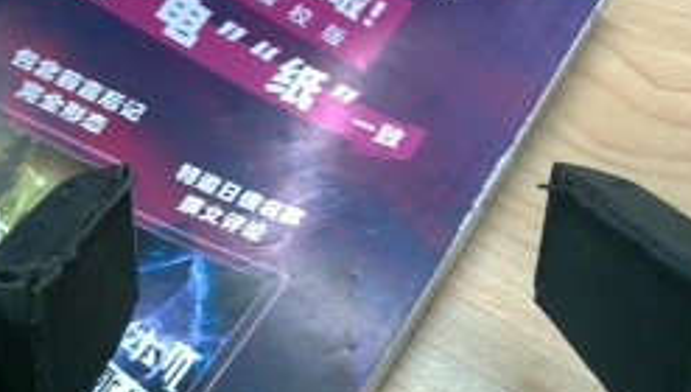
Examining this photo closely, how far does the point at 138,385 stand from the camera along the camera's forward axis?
125 mm

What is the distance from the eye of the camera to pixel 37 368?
0.061 meters

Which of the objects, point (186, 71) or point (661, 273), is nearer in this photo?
point (661, 273)

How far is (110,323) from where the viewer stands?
78 millimetres

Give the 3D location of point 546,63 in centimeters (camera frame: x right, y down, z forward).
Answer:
(5.2, -3.5, 16.3)

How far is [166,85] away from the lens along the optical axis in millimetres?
142

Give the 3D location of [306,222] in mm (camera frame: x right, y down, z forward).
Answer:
(-9, 6, 142)

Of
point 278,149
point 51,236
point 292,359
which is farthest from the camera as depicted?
point 278,149

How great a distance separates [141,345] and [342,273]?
4.6 centimetres

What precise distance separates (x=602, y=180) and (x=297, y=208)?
75 mm

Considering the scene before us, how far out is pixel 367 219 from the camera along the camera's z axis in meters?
0.142

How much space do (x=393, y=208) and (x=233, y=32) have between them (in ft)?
0.189

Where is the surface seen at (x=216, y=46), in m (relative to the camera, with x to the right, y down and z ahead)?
(-0.032, -0.037, 0.145)

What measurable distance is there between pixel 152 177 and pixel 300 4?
5.7 cm

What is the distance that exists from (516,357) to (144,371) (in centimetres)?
7.7

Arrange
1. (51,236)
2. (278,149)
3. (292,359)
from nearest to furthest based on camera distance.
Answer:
(51,236)
(292,359)
(278,149)

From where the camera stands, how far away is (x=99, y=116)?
0.137m

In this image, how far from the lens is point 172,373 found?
0.126m

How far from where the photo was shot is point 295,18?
0.150 meters

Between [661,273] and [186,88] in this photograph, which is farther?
[186,88]

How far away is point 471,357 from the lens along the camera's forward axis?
13.1 centimetres

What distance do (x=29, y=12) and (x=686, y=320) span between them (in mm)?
133

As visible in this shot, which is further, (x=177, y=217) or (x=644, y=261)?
(x=177, y=217)
